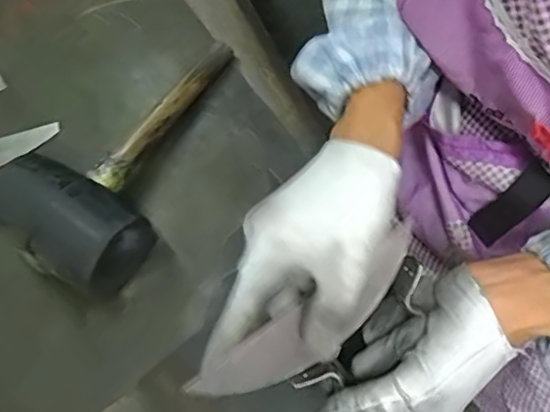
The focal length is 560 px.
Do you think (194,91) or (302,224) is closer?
(302,224)

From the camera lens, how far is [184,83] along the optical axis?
0.485 metres

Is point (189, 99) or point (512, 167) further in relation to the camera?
point (189, 99)

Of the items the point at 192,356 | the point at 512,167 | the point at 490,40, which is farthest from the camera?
the point at 192,356

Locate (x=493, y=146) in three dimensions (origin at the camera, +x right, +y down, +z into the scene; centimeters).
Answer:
(15.2, -4.2, 37.4)

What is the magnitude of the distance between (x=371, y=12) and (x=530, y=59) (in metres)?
0.121

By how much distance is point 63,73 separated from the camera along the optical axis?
53.2 cm

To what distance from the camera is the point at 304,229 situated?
28.2 cm

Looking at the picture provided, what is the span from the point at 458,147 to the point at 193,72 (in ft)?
0.792

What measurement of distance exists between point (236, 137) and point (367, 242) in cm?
23.9

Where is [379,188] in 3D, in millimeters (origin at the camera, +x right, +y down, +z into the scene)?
(56, -10, 291)

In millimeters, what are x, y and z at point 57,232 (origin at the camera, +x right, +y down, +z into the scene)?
(-153, 16, 419)

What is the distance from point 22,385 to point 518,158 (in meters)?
0.446

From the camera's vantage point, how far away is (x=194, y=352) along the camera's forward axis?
17.49 inches

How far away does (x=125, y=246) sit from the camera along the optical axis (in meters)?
0.422

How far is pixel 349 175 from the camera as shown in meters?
0.292

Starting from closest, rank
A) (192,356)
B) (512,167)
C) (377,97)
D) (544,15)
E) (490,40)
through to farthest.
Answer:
(544,15) → (490,40) → (377,97) → (512,167) → (192,356)

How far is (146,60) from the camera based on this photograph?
537 mm

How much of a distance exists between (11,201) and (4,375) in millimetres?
179

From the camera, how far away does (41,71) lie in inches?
21.03

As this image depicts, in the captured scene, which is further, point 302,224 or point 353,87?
point 353,87

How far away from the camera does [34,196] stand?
428mm

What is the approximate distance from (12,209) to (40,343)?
0.408 feet
